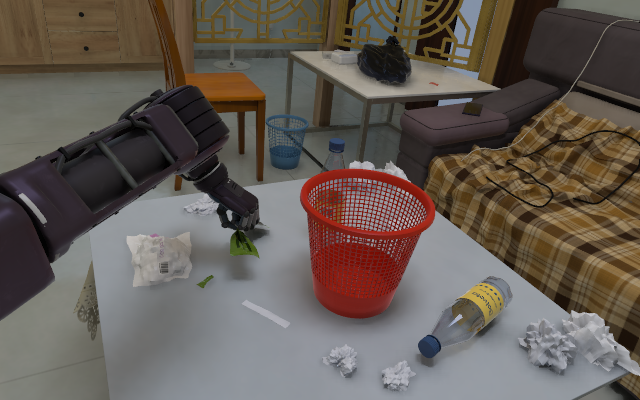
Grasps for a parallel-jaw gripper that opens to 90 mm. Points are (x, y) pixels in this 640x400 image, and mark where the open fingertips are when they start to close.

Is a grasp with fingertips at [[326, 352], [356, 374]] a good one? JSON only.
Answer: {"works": true}

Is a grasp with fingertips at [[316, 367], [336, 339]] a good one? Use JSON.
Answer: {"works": false, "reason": "slips"}

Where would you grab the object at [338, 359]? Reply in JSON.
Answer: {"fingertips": [[326, 348], [361, 373]]}

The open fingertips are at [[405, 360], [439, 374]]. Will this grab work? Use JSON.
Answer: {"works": false, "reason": "misses"}

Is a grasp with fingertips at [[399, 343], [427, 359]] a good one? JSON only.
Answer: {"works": false, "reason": "finger_hits_object"}

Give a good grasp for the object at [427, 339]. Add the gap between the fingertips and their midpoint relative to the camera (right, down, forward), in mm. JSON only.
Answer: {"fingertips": [[411, 346], [444, 358]], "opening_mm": 55, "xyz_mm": [173, 245, 752]}

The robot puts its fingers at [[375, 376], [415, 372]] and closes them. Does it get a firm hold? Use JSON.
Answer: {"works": true}

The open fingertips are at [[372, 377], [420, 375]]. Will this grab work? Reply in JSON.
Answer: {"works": true}

